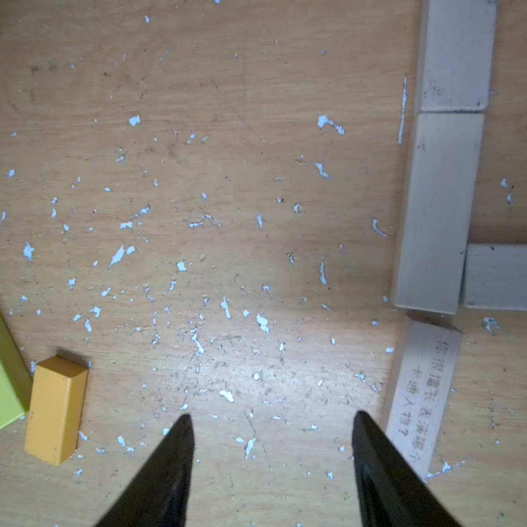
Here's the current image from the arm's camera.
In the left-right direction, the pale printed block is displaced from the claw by 7.8 centimeters to the right.
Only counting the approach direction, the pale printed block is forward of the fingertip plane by 4.2 centimeters.
